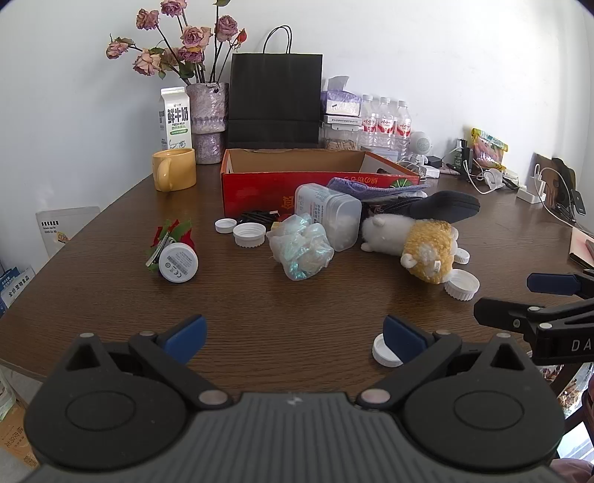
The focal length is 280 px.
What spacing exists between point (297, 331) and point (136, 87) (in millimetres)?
925

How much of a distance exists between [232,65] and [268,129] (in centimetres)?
21.3

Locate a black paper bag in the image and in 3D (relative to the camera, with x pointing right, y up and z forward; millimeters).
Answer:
(274, 100), at (-55, 402, 678)

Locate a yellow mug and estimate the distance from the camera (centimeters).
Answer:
[174,169], 50.4 centimeters

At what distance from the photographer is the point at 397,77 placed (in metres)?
0.745

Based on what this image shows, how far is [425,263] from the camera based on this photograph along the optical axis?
24.2cm

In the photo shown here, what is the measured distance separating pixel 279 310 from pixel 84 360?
0.602 ft

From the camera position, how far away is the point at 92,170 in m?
0.805

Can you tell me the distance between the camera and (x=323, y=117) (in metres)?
0.698

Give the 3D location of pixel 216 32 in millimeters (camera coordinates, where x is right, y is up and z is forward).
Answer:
(-193, 531, 509)

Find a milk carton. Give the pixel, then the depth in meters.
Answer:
[175, 117], 0.618 meters

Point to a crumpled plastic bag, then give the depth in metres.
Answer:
(300,246), 0.257 metres

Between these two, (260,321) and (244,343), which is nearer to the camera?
(244,343)

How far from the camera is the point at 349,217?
1.048 ft

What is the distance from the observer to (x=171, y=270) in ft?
0.837

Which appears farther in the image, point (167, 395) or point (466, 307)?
point (466, 307)

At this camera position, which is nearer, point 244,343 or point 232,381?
point 232,381

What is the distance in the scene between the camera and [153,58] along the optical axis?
0.492 metres

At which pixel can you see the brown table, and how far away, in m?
[290, 304], 0.248 m

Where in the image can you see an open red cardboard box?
(319, 178)

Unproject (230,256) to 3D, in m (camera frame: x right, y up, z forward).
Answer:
(-0.075, -0.009, 0.317)

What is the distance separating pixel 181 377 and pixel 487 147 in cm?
117.2

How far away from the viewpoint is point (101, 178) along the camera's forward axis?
2.702 feet
